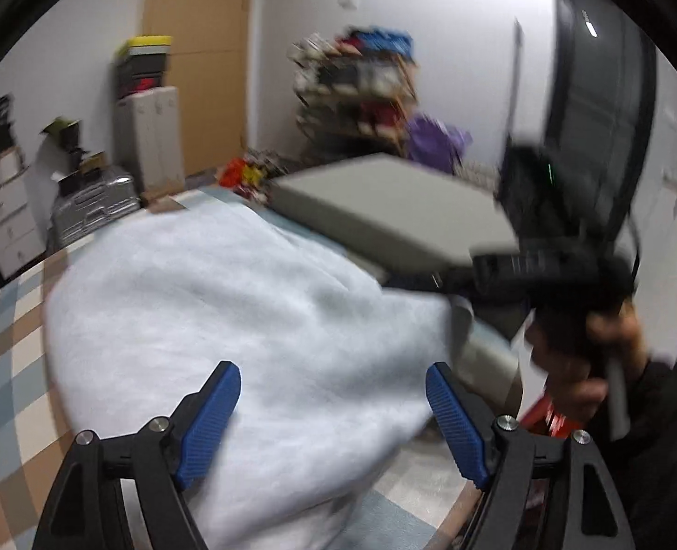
**closer one? the cluttered rack @ (x=356, y=81) / the surface at (x=301, y=108)**
The cluttered rack @ (x=356, y=81), it seems.

**What's the depth of the surface at (x=165, y=152) in this frame?**
About 1.33 meters from the camera.

**Between the silver suitcase @ (x=95, y=207) and the surface at (x=290, y=111), what's the distance?**
They're about 1.49 meters apart.

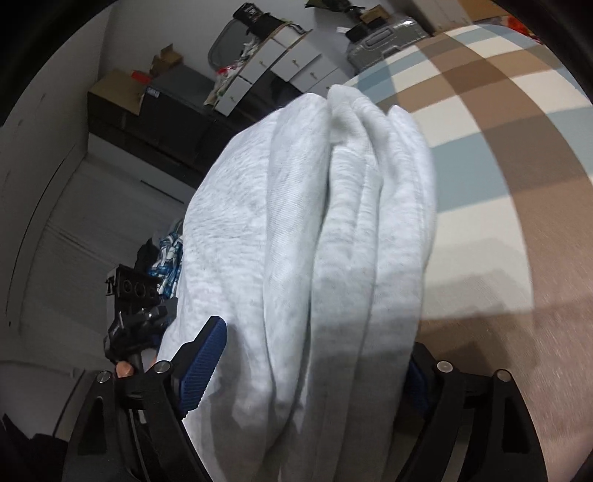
**What's the depth of the surface at (x=483, y=260) in this frame?**
About 0.09 meters from the camera.

**Between the surface at (x=229, y=432) and the surface at (x=294, y=393), what's the distance?**
They're about 0.04 meters apart.

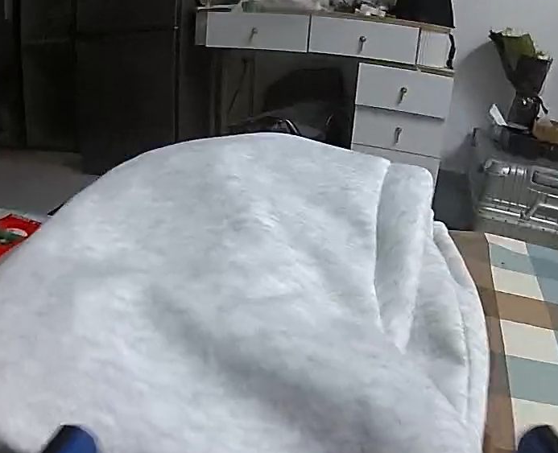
**What's the depth of the folded grey sweatshirt @ (x=225, y=321) in this frame?**
About 0.17 meters from the camera.

**Between the surface at (x=529, y=257) and the folded grey sweatshirt @ (x=225, y=321), what's the distance?**
They're about 0.48 meters apart.

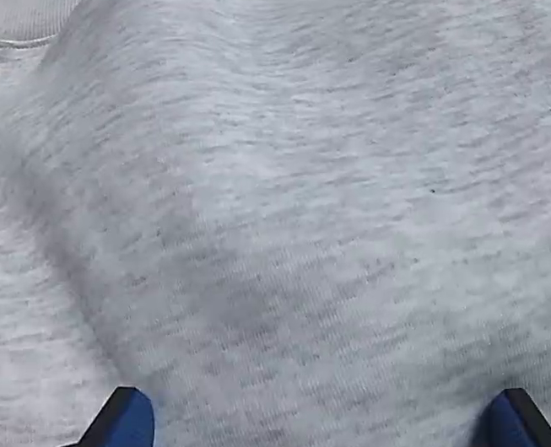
**What's the depth of the large light grey sweatshirt @ (x=321, y=160) in this frame?**
About 0.13 meters from the camera.

**Between the surface at (x=139, y=180) and the surface at (x=360, y=388), what's the distance?**
They're about 0.07 meters apart.

